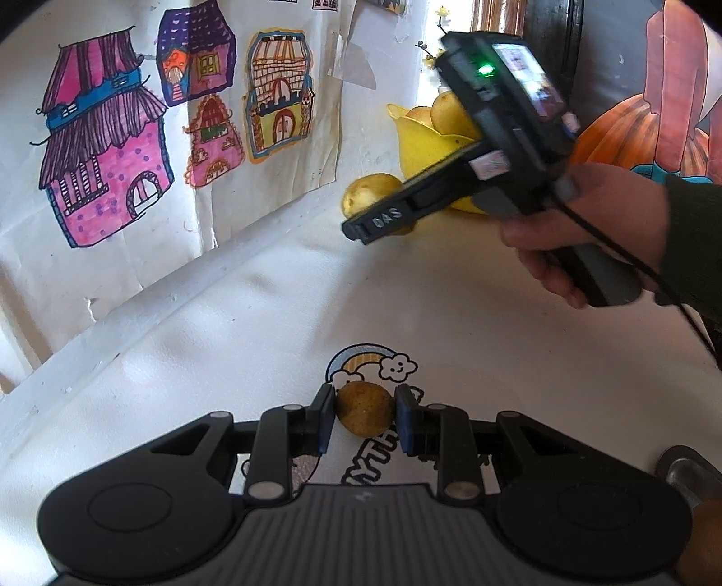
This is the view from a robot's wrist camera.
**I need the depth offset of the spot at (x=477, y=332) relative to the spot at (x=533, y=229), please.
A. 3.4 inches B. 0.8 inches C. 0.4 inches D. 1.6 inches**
D. 1.6 inches

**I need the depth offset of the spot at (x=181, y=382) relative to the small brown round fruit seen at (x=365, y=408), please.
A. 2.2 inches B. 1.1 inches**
B. 1.1 inches

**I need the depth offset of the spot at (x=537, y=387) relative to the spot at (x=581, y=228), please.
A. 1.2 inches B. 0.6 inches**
A. 1.2 inches

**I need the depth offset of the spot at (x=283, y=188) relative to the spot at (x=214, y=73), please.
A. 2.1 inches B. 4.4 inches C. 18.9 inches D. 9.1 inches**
B. 4.4 inches

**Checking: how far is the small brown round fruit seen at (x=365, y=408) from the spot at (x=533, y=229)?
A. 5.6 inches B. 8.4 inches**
A. 5.6 inches

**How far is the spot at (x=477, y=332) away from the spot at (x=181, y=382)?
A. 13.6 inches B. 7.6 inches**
B. 7.6 inches

